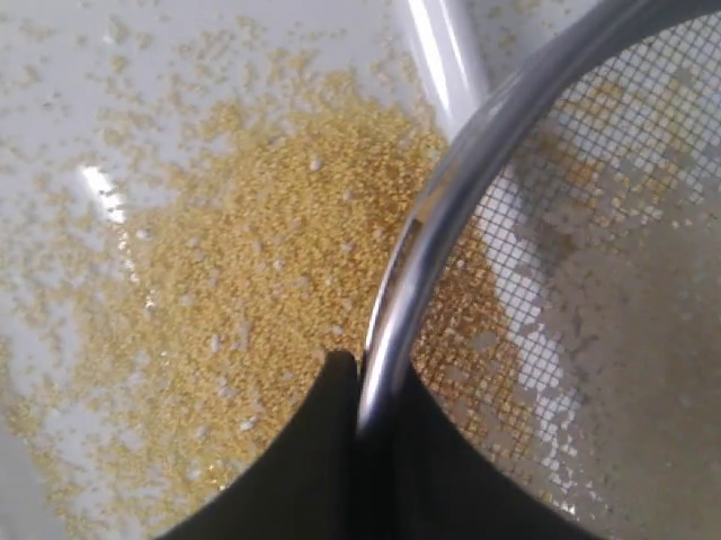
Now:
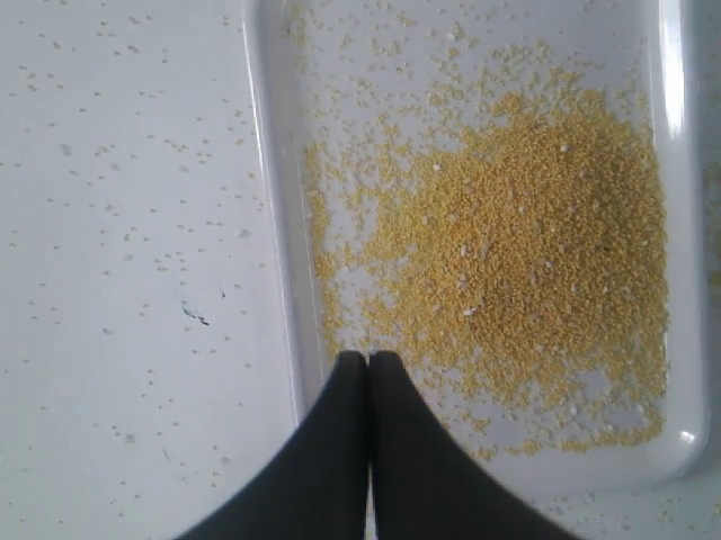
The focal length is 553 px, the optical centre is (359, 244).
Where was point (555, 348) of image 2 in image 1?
hidden
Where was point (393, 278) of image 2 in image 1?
[129, 406]
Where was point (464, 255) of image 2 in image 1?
[218, 349]
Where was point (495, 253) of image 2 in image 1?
[259, 335]
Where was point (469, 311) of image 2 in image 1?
[247, 423]
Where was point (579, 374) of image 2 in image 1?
hidden
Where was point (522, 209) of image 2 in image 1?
[278, 264]
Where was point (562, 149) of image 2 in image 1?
[313, 165]
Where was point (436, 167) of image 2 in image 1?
[141, 233]
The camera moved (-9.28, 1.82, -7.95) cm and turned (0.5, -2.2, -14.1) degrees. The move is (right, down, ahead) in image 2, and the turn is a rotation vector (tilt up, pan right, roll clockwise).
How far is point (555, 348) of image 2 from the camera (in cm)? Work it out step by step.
In image 1: hidden, so can't triangulate
Depth by eye: about 26.1 cm
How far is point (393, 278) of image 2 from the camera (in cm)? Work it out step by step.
In image 1: (129, 406)
Lens distortion: small
Corrected for the turn = (129, 406) rotated by (-0.5, 2.2, 14.1) degrees = (120, 351)
Parallax in x = 120 - 393 = -273 px
Pixels from centre = 120 - 359 = -239 px
Depth = (focal length * move right - pixels from centre * move ahead) / parallax = (553 * (-9.28) - (-239) * (-7.95)) / (-273) = (-5131.84 - 1900.05) / (-273) = -7031.89 / (-273) = 25.8 cm
